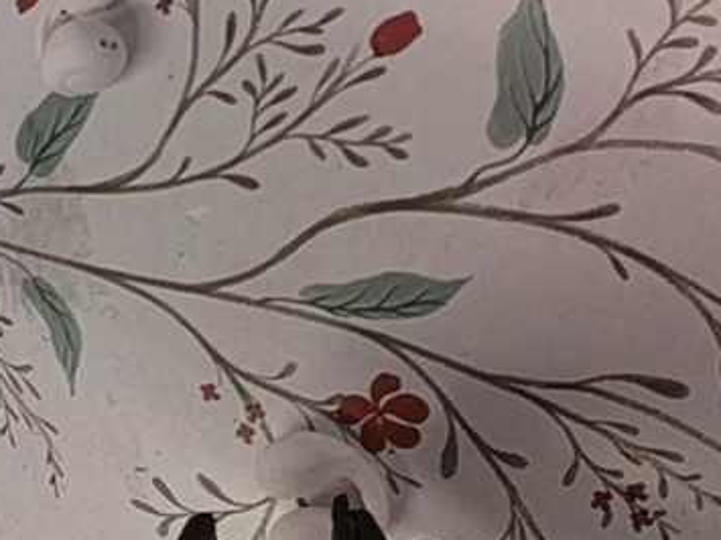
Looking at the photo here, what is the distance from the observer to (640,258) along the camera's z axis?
0.356ft

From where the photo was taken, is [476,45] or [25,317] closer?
[476,45]

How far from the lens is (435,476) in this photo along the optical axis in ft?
0.398

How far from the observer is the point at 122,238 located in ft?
0.432

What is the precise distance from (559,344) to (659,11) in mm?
57

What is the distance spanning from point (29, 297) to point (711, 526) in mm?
145

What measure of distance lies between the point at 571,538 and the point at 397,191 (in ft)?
0.230

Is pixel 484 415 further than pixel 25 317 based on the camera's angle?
No

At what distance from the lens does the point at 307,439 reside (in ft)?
0.410

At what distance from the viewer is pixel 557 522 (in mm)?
117

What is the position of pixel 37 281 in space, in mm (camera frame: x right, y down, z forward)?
(-69, 4, 138)

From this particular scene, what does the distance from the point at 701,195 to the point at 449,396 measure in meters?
0.054

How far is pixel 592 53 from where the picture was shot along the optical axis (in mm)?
106

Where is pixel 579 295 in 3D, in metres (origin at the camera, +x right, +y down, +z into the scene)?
(0.036, 0.005, 0.112)

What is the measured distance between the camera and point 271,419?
0.420 ft

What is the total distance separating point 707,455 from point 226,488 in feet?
0.296

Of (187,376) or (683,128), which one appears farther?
(187,376)

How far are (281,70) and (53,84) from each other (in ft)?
0.144

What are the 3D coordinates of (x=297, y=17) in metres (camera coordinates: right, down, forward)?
(-0.011, -0.045, 0.118)

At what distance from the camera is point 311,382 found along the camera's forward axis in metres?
0.125

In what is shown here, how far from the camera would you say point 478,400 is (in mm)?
118
